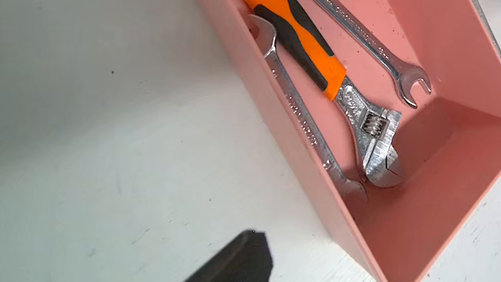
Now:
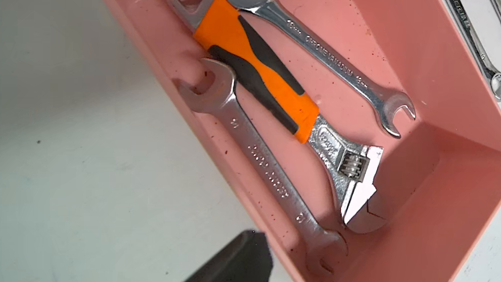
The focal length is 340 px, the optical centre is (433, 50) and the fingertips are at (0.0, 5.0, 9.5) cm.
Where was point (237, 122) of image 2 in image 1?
[276, 73]
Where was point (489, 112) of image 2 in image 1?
out of view
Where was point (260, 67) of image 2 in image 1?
[298, 27]
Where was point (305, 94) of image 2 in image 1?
[334, 56]
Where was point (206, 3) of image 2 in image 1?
out of view
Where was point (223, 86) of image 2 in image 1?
[266, 39]
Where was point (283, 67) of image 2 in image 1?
[317, 31]
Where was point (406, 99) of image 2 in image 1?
[423, 74]
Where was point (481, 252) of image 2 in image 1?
[489, 226]
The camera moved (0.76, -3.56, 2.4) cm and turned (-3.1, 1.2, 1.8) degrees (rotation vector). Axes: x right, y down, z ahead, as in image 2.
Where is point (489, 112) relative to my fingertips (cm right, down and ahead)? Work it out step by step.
Match in image 1: out of view, so can't triangulate
Estimated depth: about 25.2 cm
Right of the camera: about 4.1 cm
Down from the camera: about 4.2 cm
Offset = (right, down, depth) - fingertips = (4.1, 4.2, 25.2) - (0.0, 5.0, 9.5) = (4.1, -0.8, 15.7) cm
Between the fingers? no
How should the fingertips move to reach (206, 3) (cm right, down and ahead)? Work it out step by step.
Match in image 1: out of view, so can't triangulate
Estimated depth: about 21.2 cm
Right of the camera = (x - centre x) * depth / focal length = (206 - 433) * 21.2 / 340 = -14.2 cm
Down from the camera = (y - centre y) * depth / focal length = (3 - 50) * 21.2 / 340 = -2.9 cm
Offset = (right, down, depth) - fingertips = (-14.2, -2.9, 21.2) - (0.0, 5.0, 9.5) = (-14.2, -7.9, 11.7) cm
Between the fingers? no
